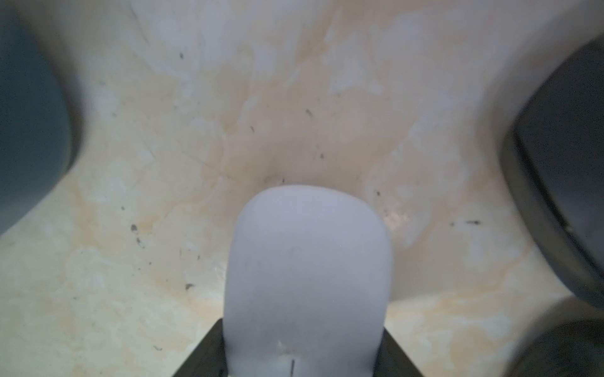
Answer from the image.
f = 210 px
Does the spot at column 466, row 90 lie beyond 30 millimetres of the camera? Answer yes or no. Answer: yes
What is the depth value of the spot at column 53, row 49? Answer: about 74 millimetres
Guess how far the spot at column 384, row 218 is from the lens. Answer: about 86 millimetres
